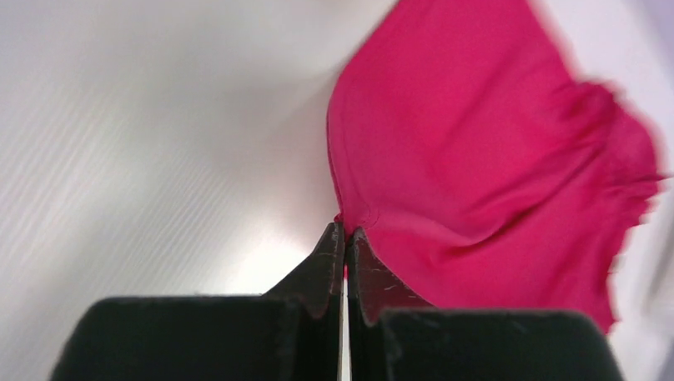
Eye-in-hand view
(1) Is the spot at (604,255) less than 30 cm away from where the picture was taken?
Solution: No
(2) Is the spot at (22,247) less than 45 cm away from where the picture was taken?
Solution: Yes
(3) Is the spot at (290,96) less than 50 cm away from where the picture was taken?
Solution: Yes
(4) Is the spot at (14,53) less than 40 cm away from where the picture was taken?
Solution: Yes
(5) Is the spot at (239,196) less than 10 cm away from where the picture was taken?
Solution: No
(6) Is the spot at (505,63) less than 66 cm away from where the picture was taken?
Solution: Yes
